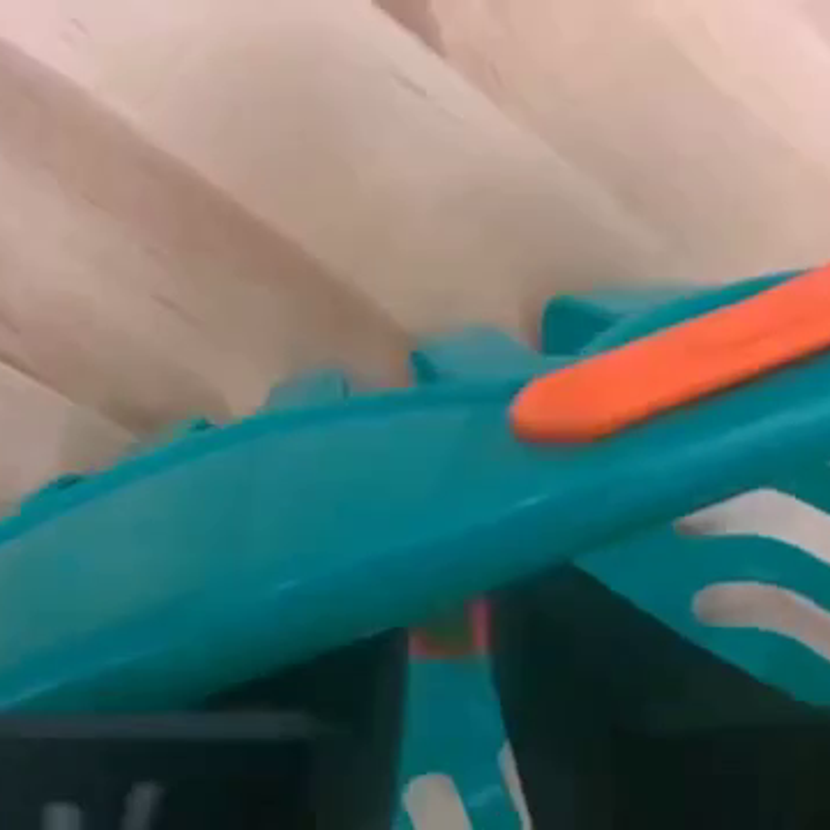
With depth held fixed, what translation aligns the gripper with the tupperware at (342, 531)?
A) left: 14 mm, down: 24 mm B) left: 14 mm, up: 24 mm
B) left: 14 mm, up: 24 mm
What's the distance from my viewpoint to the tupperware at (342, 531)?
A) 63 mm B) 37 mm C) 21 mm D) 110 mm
A) 63 mm
